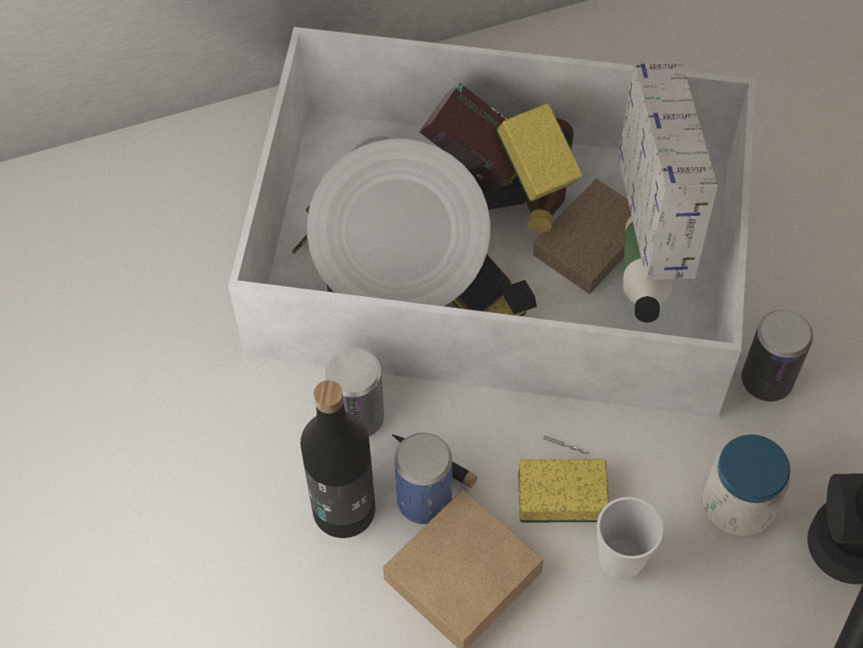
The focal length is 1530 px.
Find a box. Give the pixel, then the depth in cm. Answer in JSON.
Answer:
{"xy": [463, 569], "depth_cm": 175.5}

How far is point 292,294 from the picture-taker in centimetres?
179.4

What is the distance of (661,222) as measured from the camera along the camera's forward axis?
5.808ft

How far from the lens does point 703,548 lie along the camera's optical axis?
1.813 metres

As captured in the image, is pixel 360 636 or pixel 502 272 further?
pixel 502 272

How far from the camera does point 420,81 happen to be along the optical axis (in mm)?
2041

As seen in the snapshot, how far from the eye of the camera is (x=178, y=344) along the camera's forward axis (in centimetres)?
195.5

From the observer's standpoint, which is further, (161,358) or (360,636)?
(161,358)

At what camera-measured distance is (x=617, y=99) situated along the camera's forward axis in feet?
6.600

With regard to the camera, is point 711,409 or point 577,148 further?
point 577,148

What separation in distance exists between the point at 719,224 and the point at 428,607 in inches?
26.35

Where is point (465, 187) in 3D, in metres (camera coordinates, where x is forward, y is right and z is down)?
(1.909, 0.043, -0.170)

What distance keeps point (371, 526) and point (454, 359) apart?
22.6cm

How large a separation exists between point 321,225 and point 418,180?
135 millimetres

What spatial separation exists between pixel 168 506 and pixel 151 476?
4.7 centimetres

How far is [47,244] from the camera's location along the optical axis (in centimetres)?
203.3

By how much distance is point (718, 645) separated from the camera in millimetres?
1754

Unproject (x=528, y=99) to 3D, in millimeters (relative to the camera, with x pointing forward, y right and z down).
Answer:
(2041, 130, -298)

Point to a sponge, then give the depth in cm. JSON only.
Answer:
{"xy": [562, 489], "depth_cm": 181.3}
